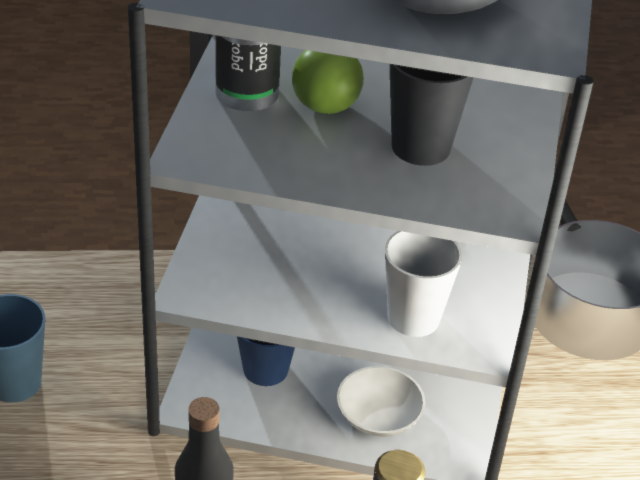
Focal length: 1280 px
Find the real distance, not the image one, between the point at (175, 203) and the point at (393, 340). Tell me briefly.
Best guess: 1.66 m.
For this image, is the bowl at pixel (381, 400) less than 2.1 m away from the camera?
yes
Give me the depth of the point at (393, 340). Tell me briefly.
1.37 m or so.
Please tell me whether the cup at pixel (415, 293) or the point at (556, 310) is farther from the camera. Answer in a sentence.
The point at (556, 310) is more distant.
camera to the pot at pixel (595, 278) distance pls
Tell me briefly.
About 1.76 m.
I need to know if the point at (201, 363) is closer than 0.8 m to the camera.
no
Need the closer of the point at (151, 2) and the point at (519, 313) to the camera. Tell me briefly.
Closer: the point at (151, 2)
